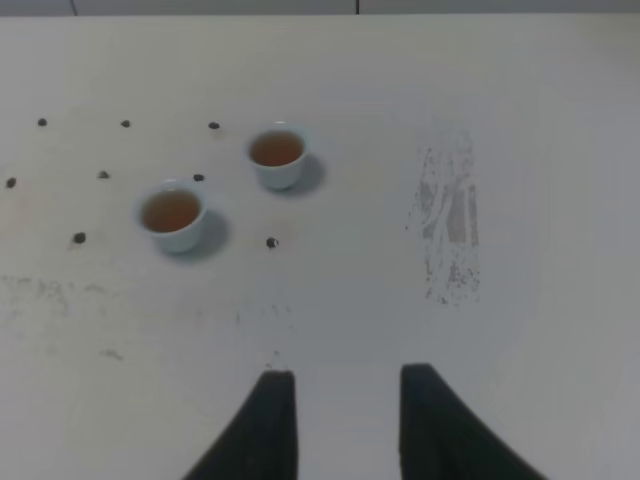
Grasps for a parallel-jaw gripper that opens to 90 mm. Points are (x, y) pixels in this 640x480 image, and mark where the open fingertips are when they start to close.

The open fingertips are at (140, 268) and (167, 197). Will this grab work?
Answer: Yes

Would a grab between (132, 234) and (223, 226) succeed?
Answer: Yes

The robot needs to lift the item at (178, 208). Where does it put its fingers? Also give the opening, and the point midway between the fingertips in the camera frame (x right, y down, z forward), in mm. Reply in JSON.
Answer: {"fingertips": [[129, 247], [225, 215]], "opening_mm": 78, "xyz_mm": [-110, -10, 475]}

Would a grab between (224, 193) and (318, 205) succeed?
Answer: No

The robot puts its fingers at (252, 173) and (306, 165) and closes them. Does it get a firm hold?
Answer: No

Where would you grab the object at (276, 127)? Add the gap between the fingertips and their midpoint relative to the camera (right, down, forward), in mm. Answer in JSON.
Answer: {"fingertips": [[235, 175], [323, 163]], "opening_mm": 76, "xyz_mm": [-33, -64, 512]}

